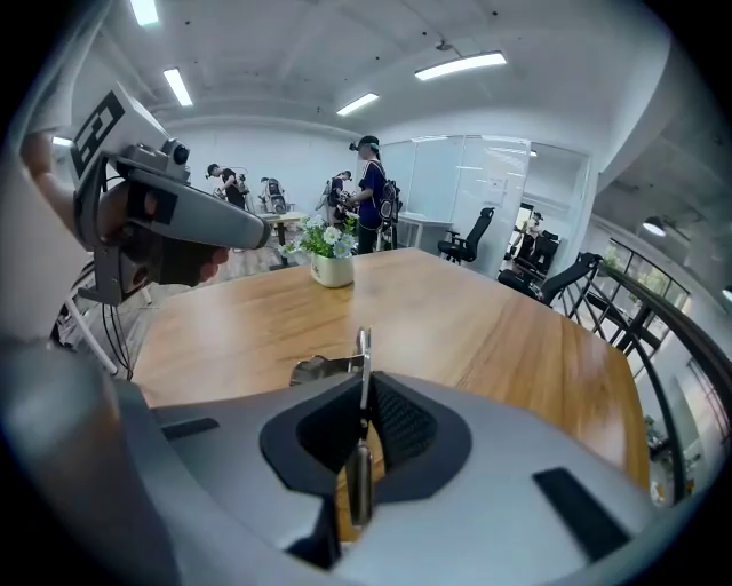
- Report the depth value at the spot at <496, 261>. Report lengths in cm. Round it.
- I'd estimate 242 centimetres.
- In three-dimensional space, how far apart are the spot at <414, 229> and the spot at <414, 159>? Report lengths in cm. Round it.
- Somewhere around 151 centimetres.
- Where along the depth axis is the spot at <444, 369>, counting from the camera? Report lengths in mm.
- Depth: 239 millimetres.
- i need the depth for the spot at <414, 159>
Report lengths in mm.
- I'd estimate 3019 millimetres.
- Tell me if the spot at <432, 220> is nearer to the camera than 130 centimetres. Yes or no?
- no
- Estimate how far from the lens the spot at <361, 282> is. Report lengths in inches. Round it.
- Maybe 18 inches.
